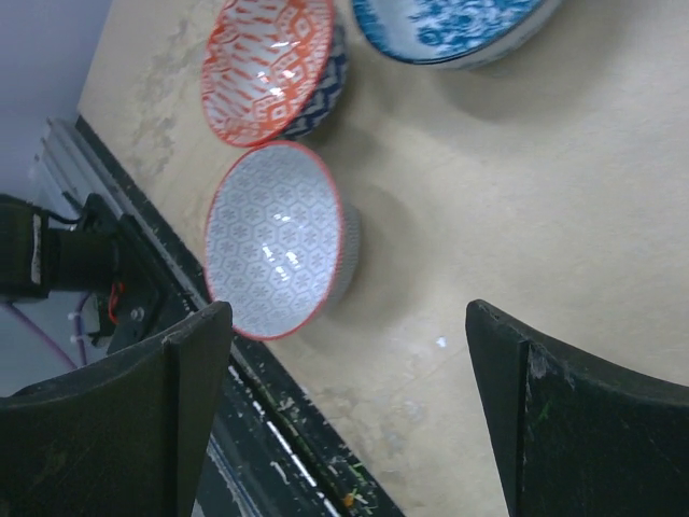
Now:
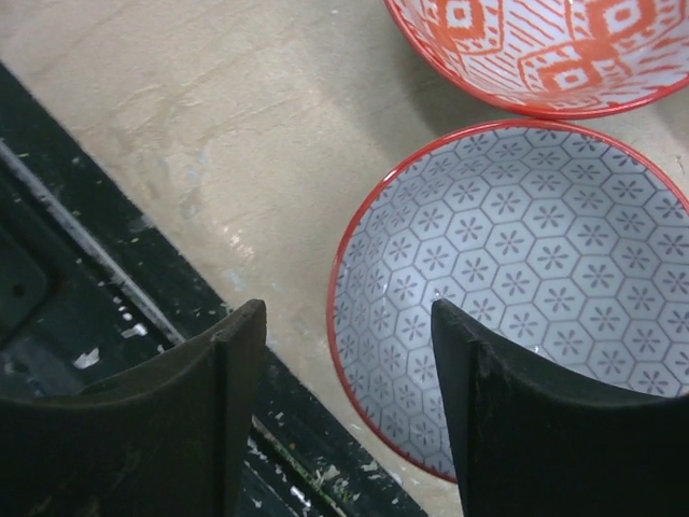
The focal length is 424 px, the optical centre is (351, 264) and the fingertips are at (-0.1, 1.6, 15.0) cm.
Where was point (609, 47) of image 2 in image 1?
[294, 91]
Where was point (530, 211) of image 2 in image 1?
[298, 193]
